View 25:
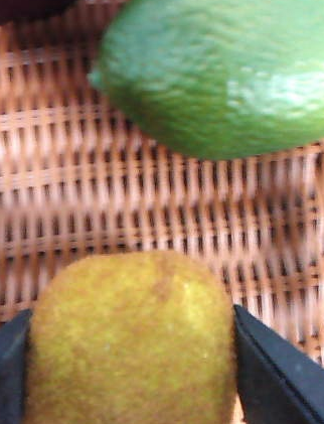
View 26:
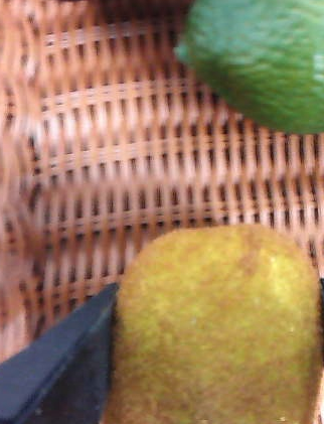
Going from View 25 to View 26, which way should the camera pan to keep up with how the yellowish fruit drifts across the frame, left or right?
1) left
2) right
2) right

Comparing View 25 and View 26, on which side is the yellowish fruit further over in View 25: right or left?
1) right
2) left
2) left

